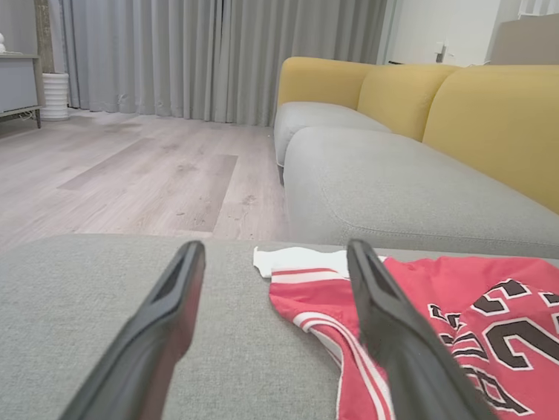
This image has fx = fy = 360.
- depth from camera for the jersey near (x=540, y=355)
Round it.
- 27 centimetres
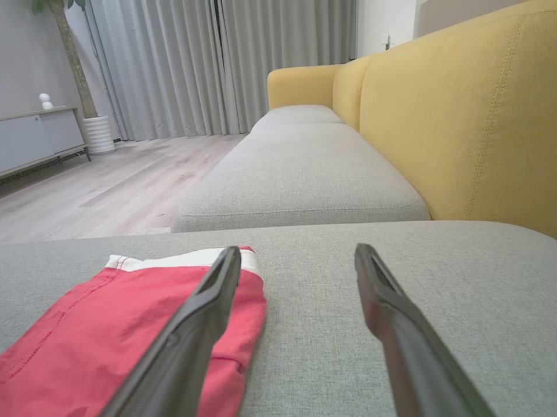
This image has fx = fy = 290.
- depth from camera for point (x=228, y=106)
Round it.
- 354 centimetres
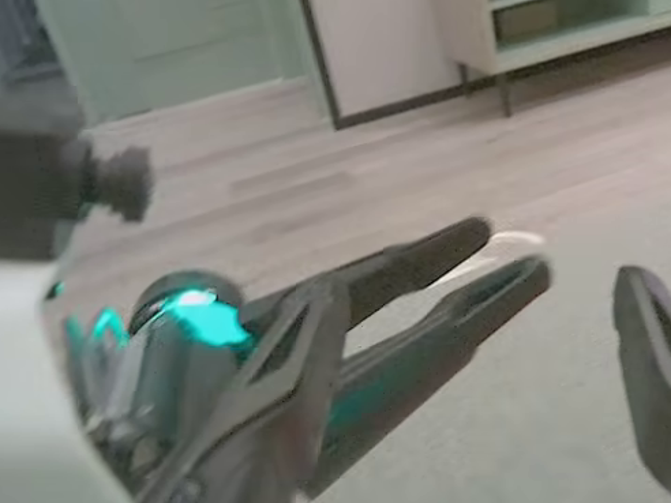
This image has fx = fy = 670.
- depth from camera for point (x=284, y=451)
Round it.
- 8 centimetres
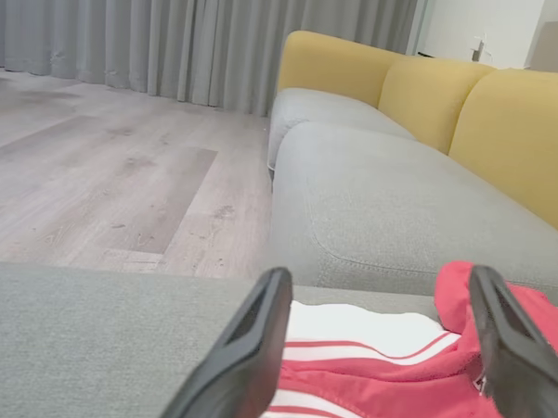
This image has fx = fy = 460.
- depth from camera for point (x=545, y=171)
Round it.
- 100 centimetres
